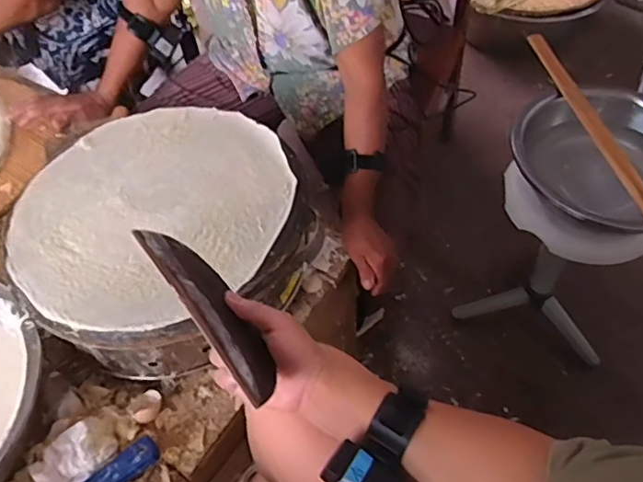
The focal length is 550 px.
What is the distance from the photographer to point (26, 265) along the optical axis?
0.680 m

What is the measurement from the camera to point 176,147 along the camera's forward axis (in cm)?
77.8

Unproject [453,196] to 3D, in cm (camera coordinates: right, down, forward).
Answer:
(38.3, -12.9, 157.9)

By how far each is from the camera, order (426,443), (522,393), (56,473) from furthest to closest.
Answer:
(522,393) > (56,473) > (426,443)

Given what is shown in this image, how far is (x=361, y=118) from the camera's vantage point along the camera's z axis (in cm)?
80.5

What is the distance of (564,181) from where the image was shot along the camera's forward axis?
0.888 meters

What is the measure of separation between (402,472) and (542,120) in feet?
2.233

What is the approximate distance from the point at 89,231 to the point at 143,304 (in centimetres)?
13.3

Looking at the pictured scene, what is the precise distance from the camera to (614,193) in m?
0.813

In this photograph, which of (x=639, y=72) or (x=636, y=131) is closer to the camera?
(x=636, y=131)

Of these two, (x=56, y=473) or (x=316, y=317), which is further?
(x=316, y=317)

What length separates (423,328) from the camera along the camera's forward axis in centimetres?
126.0

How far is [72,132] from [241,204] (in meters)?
0.498

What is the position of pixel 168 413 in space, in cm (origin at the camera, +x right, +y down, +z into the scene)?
(-19.2, 21.8, 71.4)

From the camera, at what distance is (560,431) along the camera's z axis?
1.134m

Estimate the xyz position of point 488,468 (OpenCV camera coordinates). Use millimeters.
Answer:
(131, 178, 426)

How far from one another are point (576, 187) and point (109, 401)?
29.68 inches

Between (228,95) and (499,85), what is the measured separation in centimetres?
86.9

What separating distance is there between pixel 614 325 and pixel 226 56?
977 mm

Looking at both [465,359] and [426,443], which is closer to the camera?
[426,443]

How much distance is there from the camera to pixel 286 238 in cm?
69.1

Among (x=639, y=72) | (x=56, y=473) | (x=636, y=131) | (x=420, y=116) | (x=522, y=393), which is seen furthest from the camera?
(x=639, y=72)

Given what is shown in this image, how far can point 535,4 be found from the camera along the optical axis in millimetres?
1520
